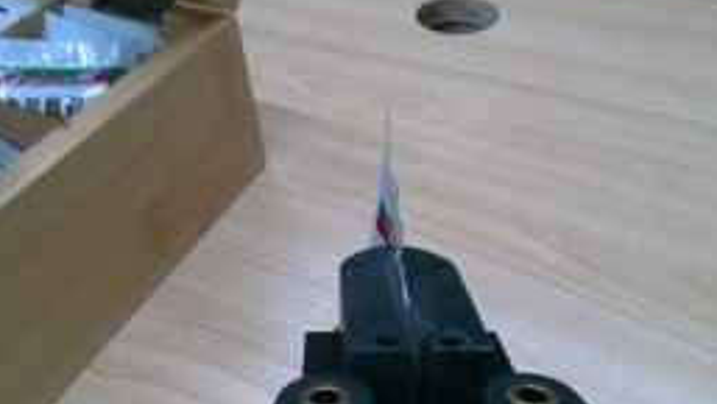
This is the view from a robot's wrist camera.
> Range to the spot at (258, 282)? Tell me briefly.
Approximately 235 mm.
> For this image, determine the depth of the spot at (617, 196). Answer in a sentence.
The depth is 259 mm.
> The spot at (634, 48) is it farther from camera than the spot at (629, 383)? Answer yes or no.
yes
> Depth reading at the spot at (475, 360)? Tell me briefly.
Roughly 77 mm from the viewpoint.
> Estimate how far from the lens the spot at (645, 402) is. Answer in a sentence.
The spot at (645, 402) sits about 191 mm away.
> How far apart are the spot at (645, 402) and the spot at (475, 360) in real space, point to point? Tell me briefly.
Somewhere around 145 mm.
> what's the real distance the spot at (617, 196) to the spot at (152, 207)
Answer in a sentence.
The distance is about 188 mm.
